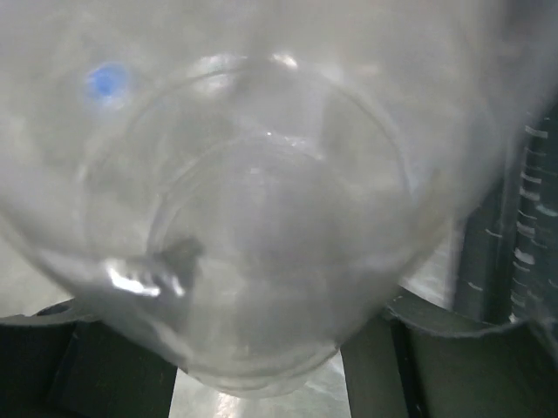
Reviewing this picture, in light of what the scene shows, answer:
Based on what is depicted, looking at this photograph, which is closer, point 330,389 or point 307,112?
point 330,389

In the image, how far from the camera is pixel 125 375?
81 millimetres

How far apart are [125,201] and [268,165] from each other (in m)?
0.11

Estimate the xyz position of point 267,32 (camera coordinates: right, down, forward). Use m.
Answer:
(-0.008, -0.133, 0.252)

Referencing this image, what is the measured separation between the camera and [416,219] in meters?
0.22

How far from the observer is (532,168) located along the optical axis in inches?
8.27

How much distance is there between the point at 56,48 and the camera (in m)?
0.27

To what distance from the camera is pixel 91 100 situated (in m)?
0.26

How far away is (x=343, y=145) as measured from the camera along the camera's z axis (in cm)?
23.4

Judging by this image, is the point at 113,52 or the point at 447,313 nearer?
the point at 447,313

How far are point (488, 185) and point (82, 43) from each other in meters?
0.32

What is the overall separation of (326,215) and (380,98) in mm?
90

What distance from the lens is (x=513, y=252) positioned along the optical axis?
204 mm

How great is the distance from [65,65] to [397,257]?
0.945 feet

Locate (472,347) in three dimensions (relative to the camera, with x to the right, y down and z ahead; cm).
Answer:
(2.6, 1.8, 4.5)

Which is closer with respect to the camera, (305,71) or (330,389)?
(330,389)

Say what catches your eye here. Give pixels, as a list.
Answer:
- colourless plastic bottle (261, 244)

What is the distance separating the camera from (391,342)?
2.77 inches
